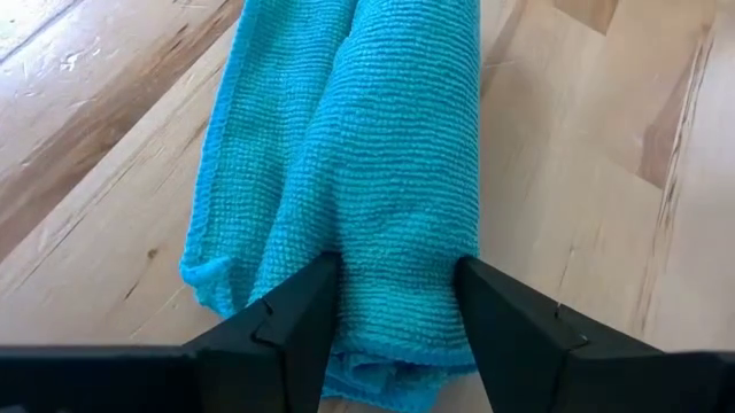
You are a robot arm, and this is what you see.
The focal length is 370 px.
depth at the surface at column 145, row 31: 13 cm
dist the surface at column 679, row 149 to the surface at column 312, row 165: 17 cm
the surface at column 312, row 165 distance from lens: 10 cm
